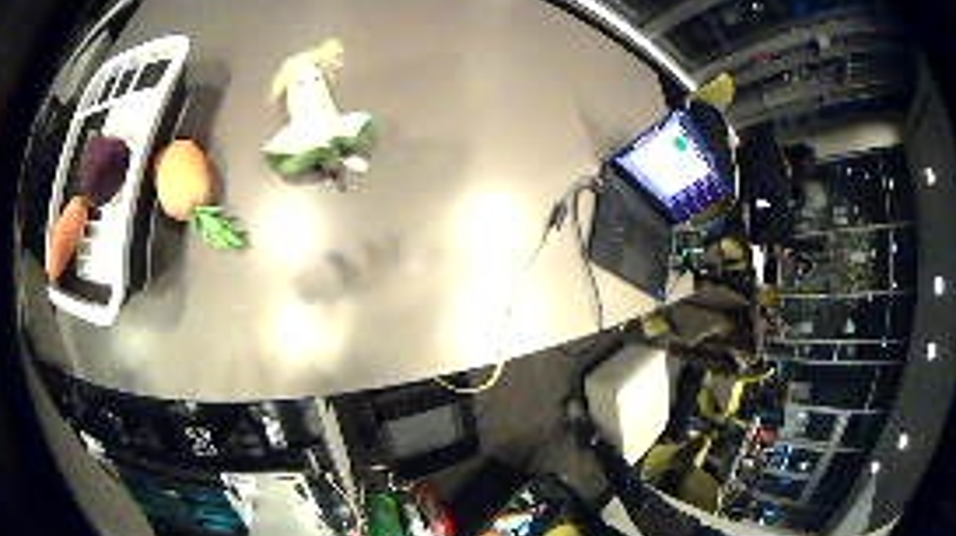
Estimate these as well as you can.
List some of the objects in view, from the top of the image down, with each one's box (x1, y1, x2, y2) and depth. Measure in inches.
- green and white toy vegetable: [263, 39, 375, 179]; 10.8 in
- black laptop: [588, 105, 735, 298]; 21.4 in
- green leaf: [266, 147, 336, 179]; 10.9 in
- yellow chair: [641, 308, 672, 340]; 62.8 in
- white box: [585, 343, 669, 462]; 44.8 in

